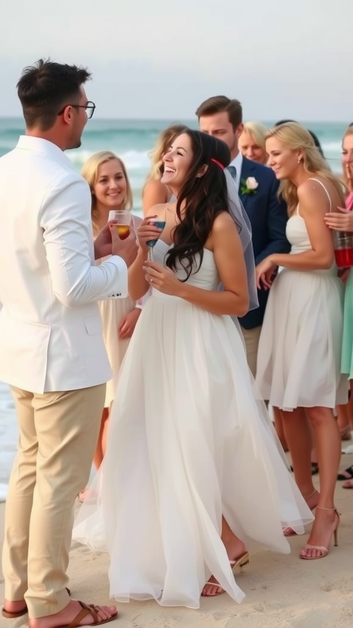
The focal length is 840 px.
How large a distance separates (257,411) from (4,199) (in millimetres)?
1448

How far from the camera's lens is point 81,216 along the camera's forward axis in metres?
2.93

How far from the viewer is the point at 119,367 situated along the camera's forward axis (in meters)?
4.86

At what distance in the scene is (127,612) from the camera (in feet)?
11.1

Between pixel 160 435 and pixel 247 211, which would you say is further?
pixel 247 211

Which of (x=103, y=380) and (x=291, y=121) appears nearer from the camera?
(x=103, y=380)

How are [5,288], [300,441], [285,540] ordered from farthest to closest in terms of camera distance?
[300,441], [285,540], [5,288]

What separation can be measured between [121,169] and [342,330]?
1662 millimetres

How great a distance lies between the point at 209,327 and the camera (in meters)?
3.61

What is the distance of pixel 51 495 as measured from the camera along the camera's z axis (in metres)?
3.15

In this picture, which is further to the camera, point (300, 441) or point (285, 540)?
point (300, 441)

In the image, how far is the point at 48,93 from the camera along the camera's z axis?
3.02 m

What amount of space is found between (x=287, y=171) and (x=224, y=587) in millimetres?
2048

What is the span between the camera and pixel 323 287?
4.25 m

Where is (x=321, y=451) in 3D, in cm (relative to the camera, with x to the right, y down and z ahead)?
(71, 67, 413)

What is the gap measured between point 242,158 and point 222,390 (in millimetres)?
1830

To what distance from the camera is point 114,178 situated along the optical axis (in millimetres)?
4926

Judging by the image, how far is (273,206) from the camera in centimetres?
479

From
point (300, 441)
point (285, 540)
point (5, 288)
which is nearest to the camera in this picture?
point (5, 288)

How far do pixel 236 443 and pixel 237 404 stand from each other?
0.56 feet

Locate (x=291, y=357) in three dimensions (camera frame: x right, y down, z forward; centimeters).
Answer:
(58, 22, 425)

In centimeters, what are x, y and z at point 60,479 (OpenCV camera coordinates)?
(-43, 62, 316)

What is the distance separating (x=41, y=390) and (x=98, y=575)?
1157mm
